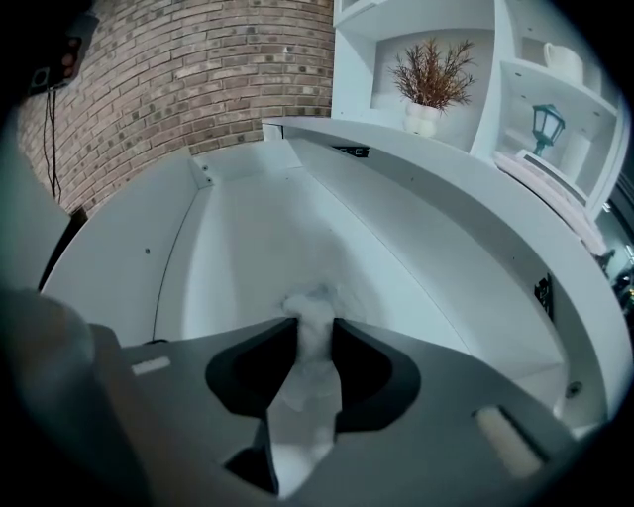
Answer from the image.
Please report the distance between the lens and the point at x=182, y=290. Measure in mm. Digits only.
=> 138
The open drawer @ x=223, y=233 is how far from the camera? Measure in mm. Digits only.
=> 204
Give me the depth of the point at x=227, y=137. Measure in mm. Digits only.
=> 630
